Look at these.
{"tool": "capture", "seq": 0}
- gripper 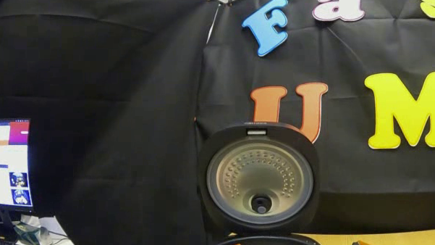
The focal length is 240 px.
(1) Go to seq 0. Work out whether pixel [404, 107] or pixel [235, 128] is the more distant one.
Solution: pixel [404, 107]
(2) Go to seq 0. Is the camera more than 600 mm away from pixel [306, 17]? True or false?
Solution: true
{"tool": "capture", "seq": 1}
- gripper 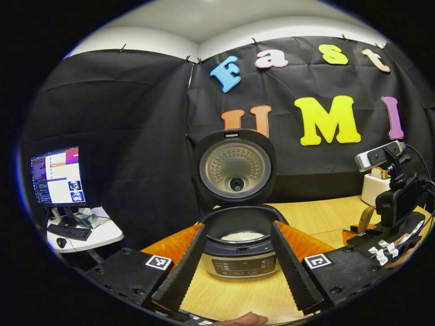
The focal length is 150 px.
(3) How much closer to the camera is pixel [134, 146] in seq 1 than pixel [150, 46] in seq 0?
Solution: 208 mm
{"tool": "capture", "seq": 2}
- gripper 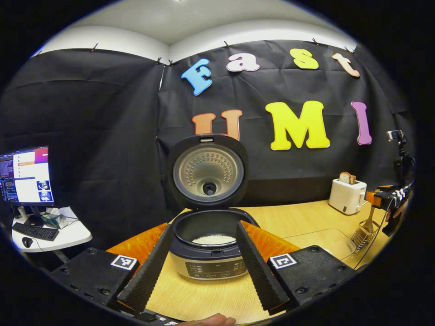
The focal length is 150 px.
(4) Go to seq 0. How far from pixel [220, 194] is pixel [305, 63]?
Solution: 657 mm
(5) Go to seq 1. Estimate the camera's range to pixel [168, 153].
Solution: 892 mm
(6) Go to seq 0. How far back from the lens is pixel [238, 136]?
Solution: 366 mm
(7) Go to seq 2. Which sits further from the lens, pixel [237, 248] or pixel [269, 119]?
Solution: pixel [269, 119]
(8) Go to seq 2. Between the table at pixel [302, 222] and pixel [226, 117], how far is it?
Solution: 718 mm
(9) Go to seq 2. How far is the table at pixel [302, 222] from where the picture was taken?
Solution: 479 mm
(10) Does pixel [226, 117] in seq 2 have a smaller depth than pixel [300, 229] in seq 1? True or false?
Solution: false
